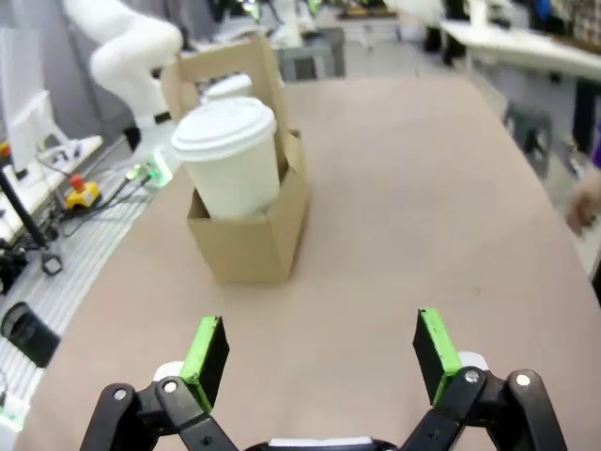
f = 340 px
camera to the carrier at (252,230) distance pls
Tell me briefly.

About 12.1 inches from the camera.

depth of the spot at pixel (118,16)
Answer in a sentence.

It's about 23.4 inches away.

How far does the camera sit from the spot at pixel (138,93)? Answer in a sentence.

The depth is 27.1 inches.

